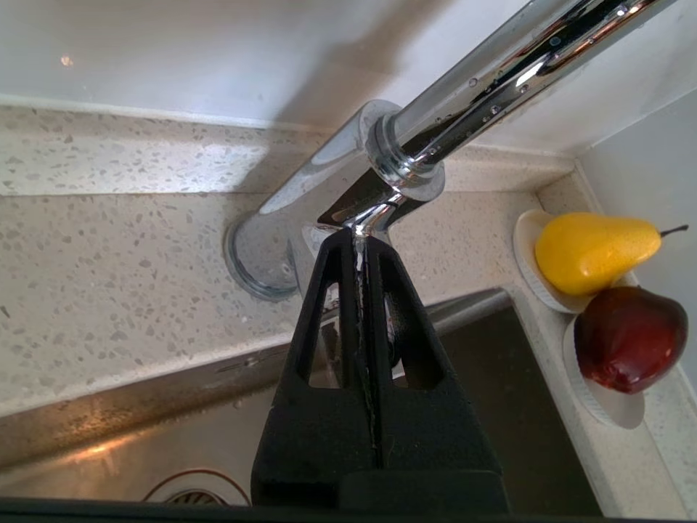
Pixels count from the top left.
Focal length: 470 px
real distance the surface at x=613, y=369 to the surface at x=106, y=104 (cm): 42
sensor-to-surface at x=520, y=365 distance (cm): 45
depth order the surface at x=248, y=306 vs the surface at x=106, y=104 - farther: surface at x=248, y=306
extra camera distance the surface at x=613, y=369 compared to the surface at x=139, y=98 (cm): 22
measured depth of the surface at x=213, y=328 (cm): 23
